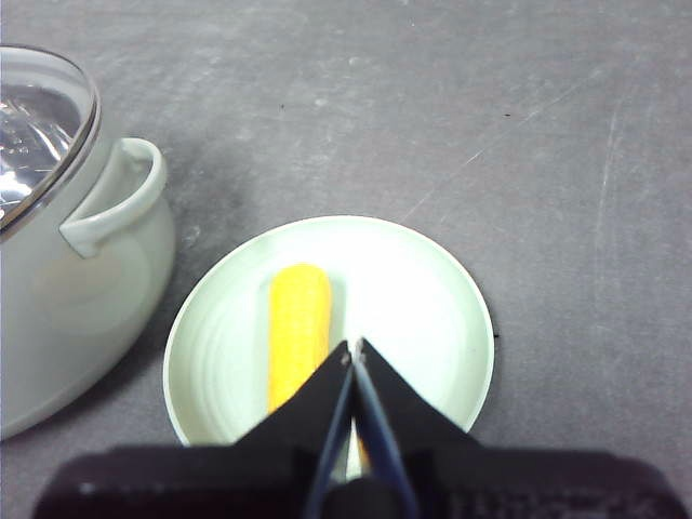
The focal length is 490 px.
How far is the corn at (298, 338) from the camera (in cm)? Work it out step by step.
Real span ≈ 3.7 cm
Opposite edges: (268, 338), (328, 338)
Span in the image = 328 - 268 = 60 px
Depth = focal length × real span / span in the image = 490 × 3.7 / 60 = 30.2 cm
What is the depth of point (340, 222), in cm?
36.6
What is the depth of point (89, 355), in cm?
28.1
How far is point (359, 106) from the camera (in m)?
0.504
